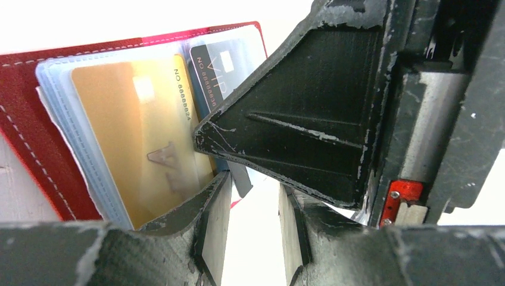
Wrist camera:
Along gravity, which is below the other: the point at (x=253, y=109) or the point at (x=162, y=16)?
The point at (x=162, y=16) is lower.
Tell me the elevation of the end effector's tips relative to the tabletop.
The tips are 1.9 cm up.
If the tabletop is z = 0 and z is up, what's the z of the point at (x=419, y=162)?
It's 10.2 cm up.
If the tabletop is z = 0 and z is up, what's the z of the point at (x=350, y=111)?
It's 8.3 cm up.
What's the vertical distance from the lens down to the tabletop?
The camera is at 10.5 cm.
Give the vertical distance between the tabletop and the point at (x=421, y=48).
Its height is 10.3 cm.
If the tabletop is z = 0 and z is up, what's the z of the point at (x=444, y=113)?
It's 10.8 cm up.
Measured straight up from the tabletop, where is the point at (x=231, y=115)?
It's 3.6 cm up.
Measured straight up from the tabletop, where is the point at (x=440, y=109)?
It's 10.7 cm up.
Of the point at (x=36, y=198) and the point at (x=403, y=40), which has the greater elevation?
It's the point at (x=403, y=40).
